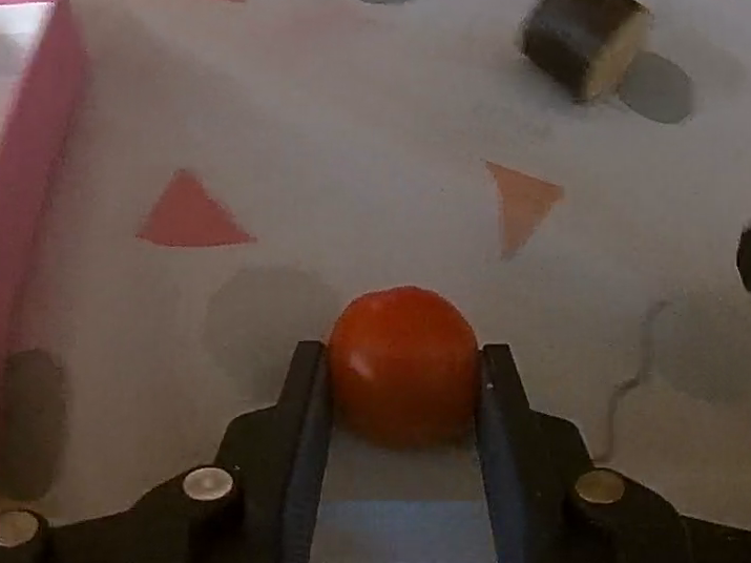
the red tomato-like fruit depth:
0.11 m
